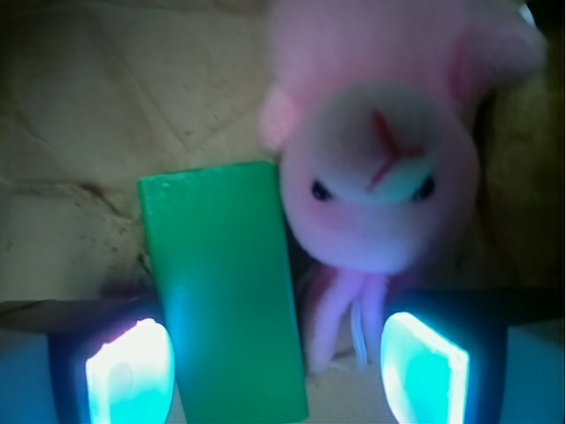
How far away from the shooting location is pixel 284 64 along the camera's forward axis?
0.247 ft

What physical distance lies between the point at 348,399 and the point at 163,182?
0.262ft

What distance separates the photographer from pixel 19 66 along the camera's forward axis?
0.283 ft

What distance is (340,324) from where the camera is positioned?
7.9cm

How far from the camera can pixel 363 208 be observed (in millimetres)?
69

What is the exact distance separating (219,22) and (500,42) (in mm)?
73

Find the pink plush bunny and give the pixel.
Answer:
(385, 177)

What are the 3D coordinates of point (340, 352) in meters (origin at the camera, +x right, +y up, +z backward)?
(0.021, -0.039, -0.082)

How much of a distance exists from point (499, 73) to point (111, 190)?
10.8 cm

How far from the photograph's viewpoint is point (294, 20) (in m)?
0.074

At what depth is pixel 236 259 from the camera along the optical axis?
0.239 ft

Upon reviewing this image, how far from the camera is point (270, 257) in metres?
0.073

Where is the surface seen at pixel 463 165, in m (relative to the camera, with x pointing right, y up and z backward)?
(0.047, 0.012, -0.069)

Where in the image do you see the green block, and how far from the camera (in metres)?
(222, 282), 0.073 metres

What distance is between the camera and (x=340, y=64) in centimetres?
7.1

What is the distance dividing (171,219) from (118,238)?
0.022 metres
